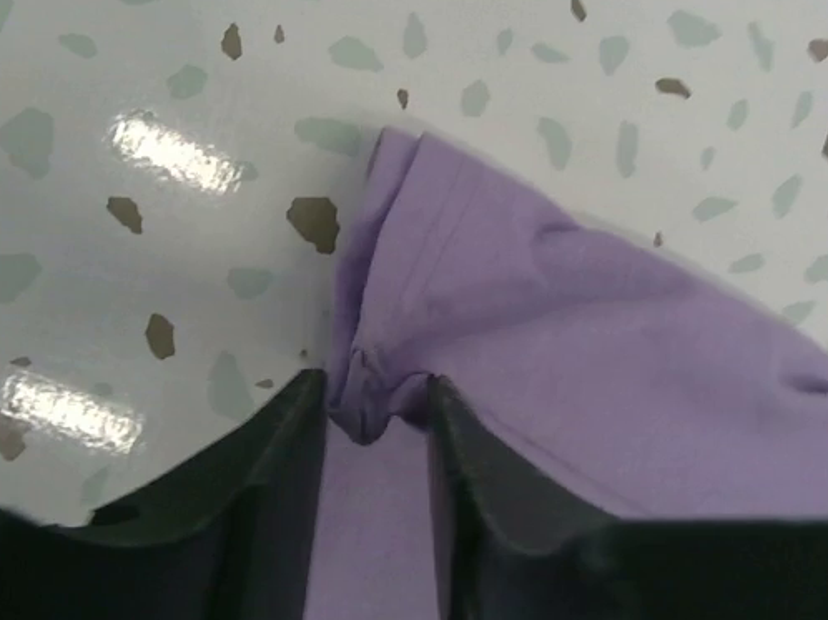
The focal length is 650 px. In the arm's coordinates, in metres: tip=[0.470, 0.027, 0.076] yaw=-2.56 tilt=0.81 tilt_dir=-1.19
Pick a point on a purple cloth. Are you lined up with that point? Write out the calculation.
Purple cloth: pixel (660, 398)
Spot straight below the gripper: (344, 348)
Gap right in the image: about 0.115 m
Gap up in the image: about -0.022 m
Image right, in the arm's axes = (cos(yaw), sin(yaw)) = (cos(-2.56), sin(-2.56)) = (-0.836, -0.549)
Image up, in the arm's axes = (-sin(yaw), cos(yaw)) = (0.549, -0.836)
Move = gap right * image right + gap up * image up = 0.115 * (-0.836, -0.549) + (-0.022) * (0.549, -0.836) = (-0.108, -0.045) m
New position = tip + move = (0.470, 0.027) + (-0.108, -0.045) = (0.362, -0.018) m
Distance to move = sqrt((-0.108)^2 + (-0.045)^2) = 0.117 m
Lined up (within 0.02 m)? 0.117 >= 0.02, so no
